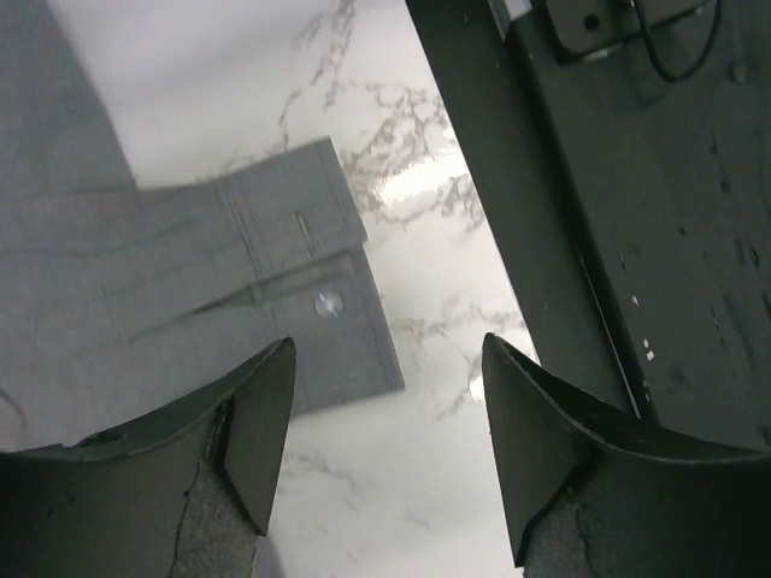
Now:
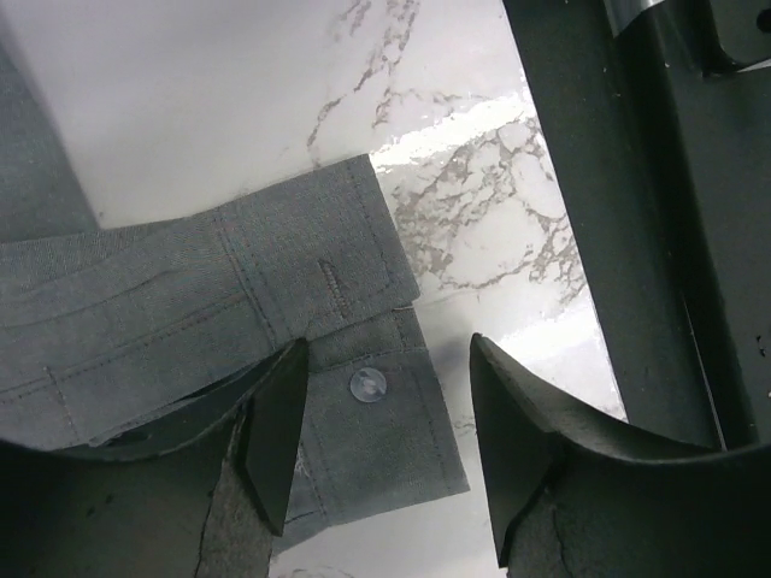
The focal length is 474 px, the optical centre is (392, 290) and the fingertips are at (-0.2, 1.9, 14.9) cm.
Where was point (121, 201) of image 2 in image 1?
[151, 167]
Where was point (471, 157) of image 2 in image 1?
[394, 126]
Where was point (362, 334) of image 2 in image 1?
[324, 264]
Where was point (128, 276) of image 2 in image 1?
[161, 222]
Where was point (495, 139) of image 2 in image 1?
[411, 113]
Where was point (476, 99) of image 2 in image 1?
[396, 85]
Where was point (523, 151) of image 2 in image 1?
[431, 121]
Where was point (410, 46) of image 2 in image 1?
[348, 52]
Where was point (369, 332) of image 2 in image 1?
[329, 263]
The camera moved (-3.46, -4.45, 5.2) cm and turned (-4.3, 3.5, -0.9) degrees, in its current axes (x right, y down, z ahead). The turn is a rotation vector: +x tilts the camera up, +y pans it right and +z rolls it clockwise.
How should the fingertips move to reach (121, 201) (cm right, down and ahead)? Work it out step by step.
Match in image 1: (151, 167)
Lens distortion: small
Corrected for the turn = (151, 167) rotated by (4.3, -3.5, 0.9) degrees = (109, 119)
Disparity in y = 119 - 201 = -82 px
Pixels from centre = 119 - 290 = -171 px
Depth = (focal length * move down - pixels from centre * move ahead) / disparity = (474 * (-4.45) - (-171) * 5.2) / (-82) = (-2109.3 - (-889.2)) / (-82) = -1220.1 / (-82) = 14.9 cm
Right of the camera = (x - centre x) * depth / focal length = (121 - 392) * 14.9 / 474 = -8.5 cm
Down from the camera = (y - centre y) * depth / focal length = (201 - 290) * 14.9 / 474 = -2.8 cm
Offset = (right, down, depth) - fingertips = (-8.5, -2.8, 14.9) - (-0.2, 1.9, 14.9) = (-8.3, -4.7, 0.0) cm
Between the fingers? no
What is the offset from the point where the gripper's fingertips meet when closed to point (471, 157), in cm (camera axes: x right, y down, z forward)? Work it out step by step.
Match in image 1: (394, 126)
Lens distortion: small
Corrected for the turn = (394, 126) rotated by (4.3, -3.5, 0.9) degrees = (368, 85)
Disparity in x = 368 - 471 = -103 px
Pixels from centre = 368 - 392 = -24 px
Depth = (focal length * move right - pixels from centre * move ahead) / disparity = (474 * (-3.46) - (-24) * 5.2) / (-103) = (-1640.04 - (-124.8)) / (-103) = -1515.24 / (-103) = 14.7 cm
Right of the camera = (x - centre x) * depth / focal length = (471 - 392) * 14.7 / 474 = 2.4 cm
Down from the camera = (y - centre y) * depth / focal length = (157 - 290) * 14.7 / 474 = -4.1 cm
Offset = (right, down, depth) - fingertips = (2.4, -4.1, 14.7) - (-0.2, 1.9, 14.9) = (2.6, -6.0, -0.2) cm
Between the fingers? no
